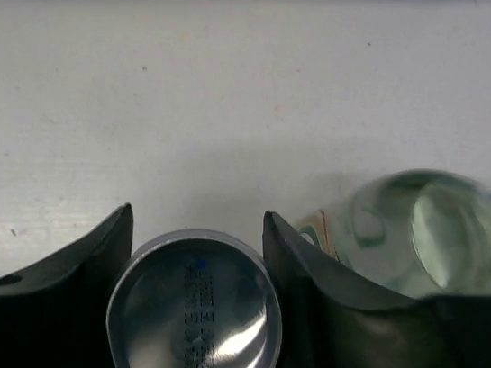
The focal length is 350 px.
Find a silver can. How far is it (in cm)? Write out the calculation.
Position in the image: (195, 315)
Opposite edges: (107, 309), (280, 309)
Apparent size = 280 - 107 = 173 px
True size ≈ 4.4 cm
Depth = focal length * true size / apparent size = 350 * 4.4 / 173 = 8.9 cm
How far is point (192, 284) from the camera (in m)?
0.094
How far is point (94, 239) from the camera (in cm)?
10.5
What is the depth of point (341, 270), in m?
0.086
